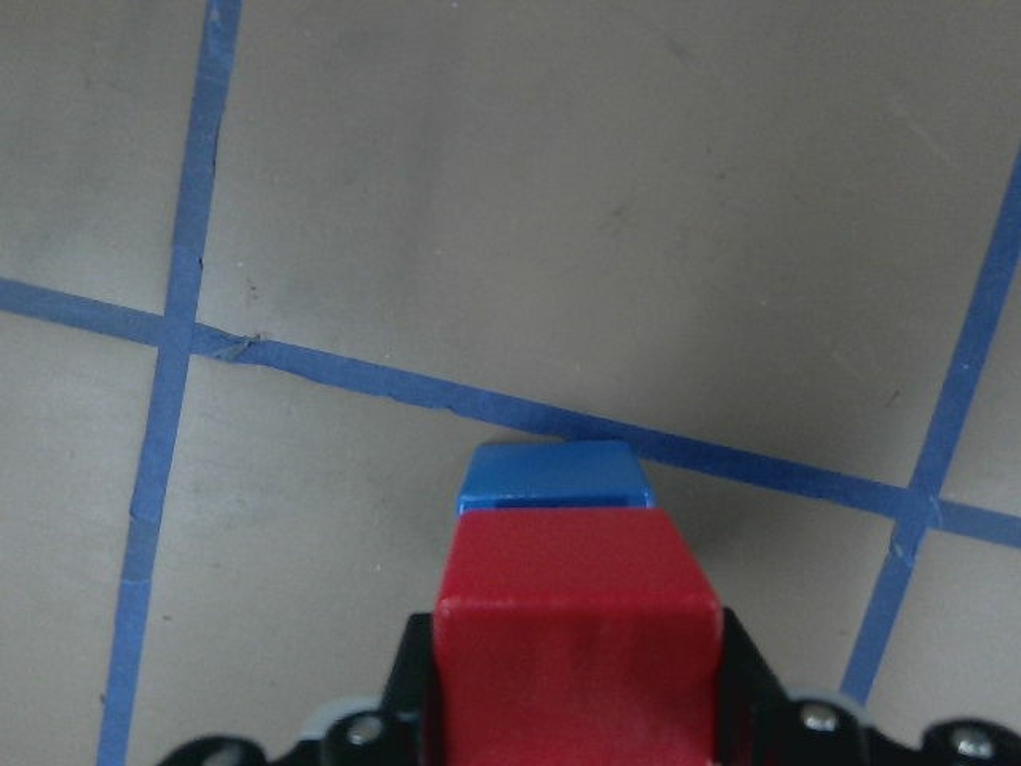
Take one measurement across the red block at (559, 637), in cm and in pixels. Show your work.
True size: about 5.2 cm
Edges: (434, 637), (720, 637)
Size in pixels = 720 - 434 = 286 px
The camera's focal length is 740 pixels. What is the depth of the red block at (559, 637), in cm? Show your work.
Depth = focal length * true size / size in pixels = 740 * 5.2 / 286 = 13.5 cm
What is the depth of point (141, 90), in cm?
21.6
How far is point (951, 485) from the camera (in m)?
0.230
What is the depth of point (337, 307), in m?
0.226
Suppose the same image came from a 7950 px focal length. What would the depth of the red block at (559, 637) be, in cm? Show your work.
Depth = focal length * true size / size in pixels = 7950 * 5.2 / 286 = 144.5 cm
